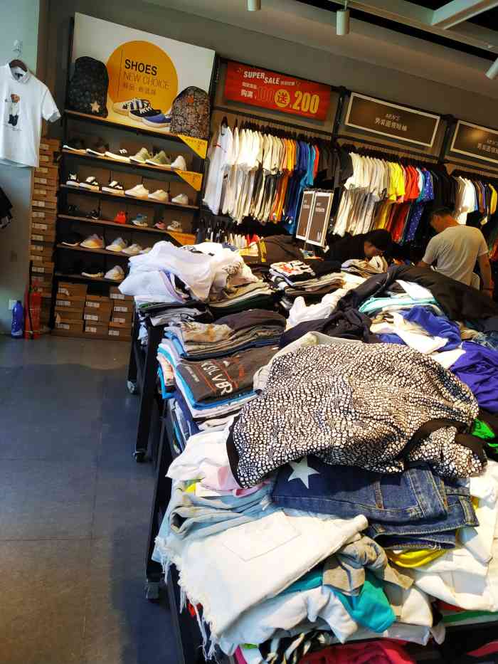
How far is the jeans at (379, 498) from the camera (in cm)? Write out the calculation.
Opposite edges: (270, 495), (475, 514)
Physical size: about 43.2 cm
Size in pixels = sqrt((475 - 270)^2 + (514 - 495)^2) = 206 px
Focal length: about 460 px
Distance = focal length * physical size / size in pixels = 460 * 43.2 / 206 = 96.5 cm
